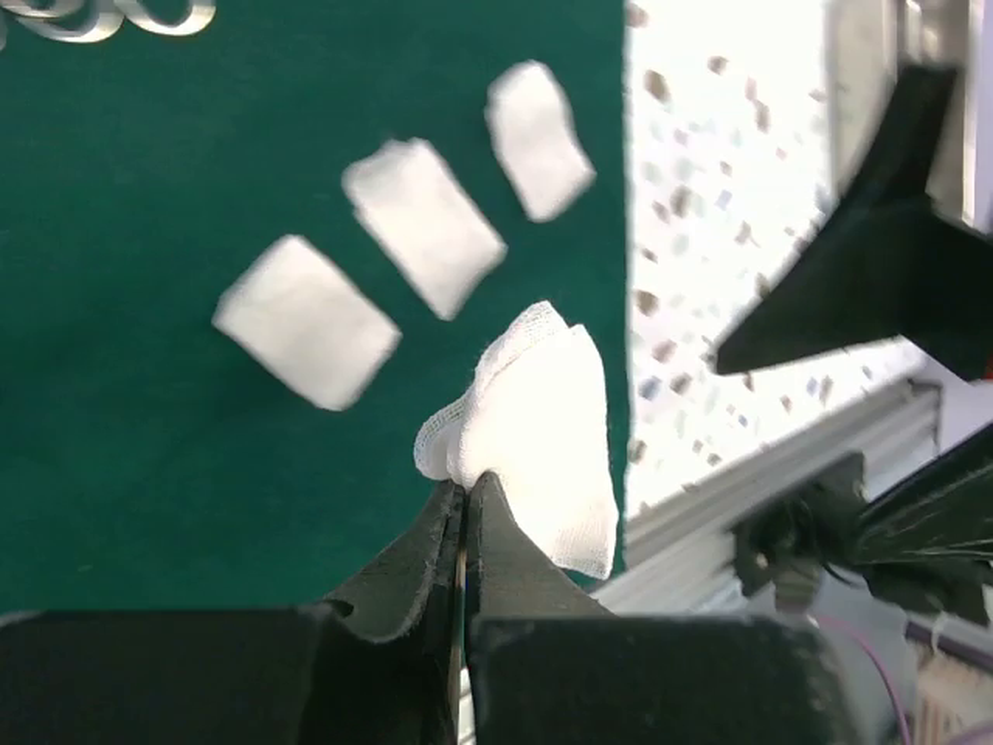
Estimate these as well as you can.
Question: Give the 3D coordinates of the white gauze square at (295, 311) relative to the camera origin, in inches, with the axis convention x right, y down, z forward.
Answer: (-3.3, -1.1, 9.6)

